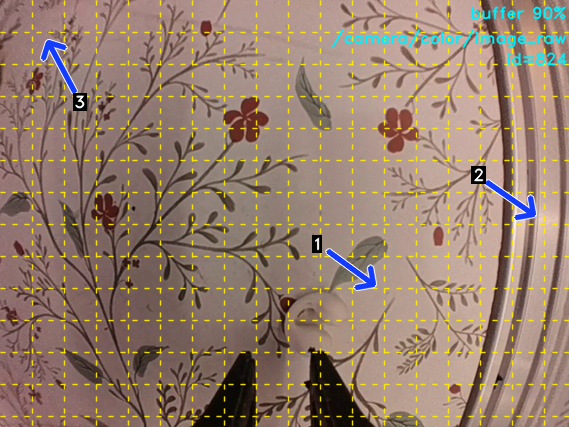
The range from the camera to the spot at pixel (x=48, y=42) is 11.4 centimeters.
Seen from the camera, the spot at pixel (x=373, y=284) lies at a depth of 12.1 centimeters.
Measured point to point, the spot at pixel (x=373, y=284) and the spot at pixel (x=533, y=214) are 9.5 centimeters apart.
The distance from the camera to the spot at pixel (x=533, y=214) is 11.9 centimeters.
